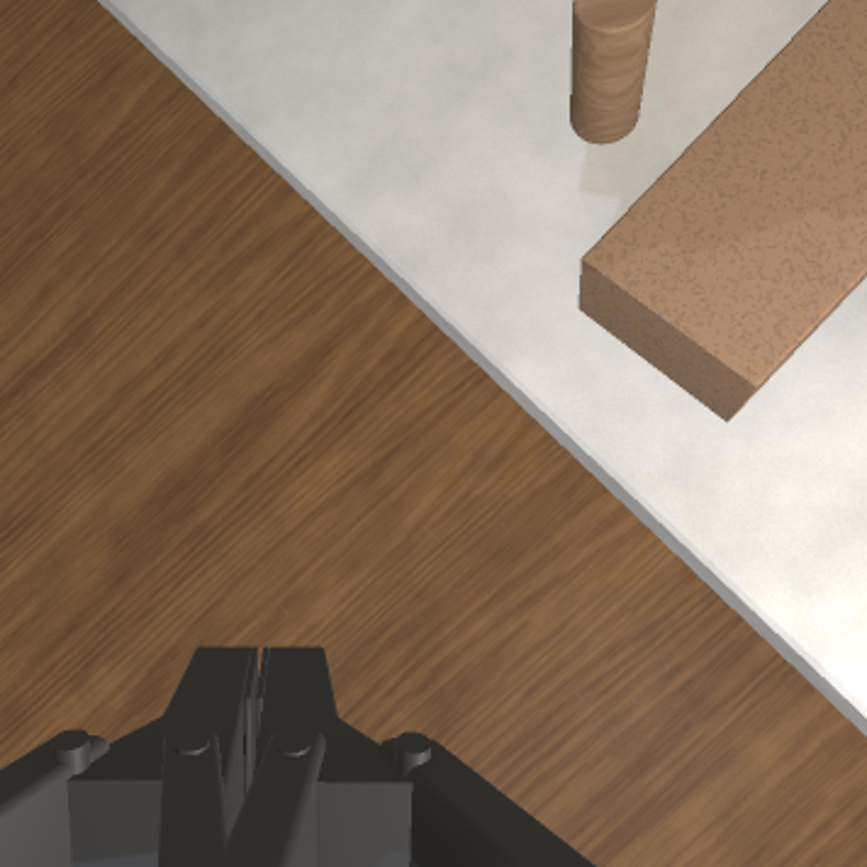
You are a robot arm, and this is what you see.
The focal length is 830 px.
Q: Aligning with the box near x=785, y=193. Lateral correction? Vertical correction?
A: 150 millimeters to the right; 84 millimeters up.
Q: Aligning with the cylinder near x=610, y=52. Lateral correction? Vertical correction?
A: 103 millimeters to the right; 130 millimeters up.
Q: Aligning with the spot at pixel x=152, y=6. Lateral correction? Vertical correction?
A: 73 millimeters to the left; 178 millimeters up.
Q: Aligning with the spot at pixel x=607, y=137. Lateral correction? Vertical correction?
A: 118 millimeters to the right; 107 millimeters up.
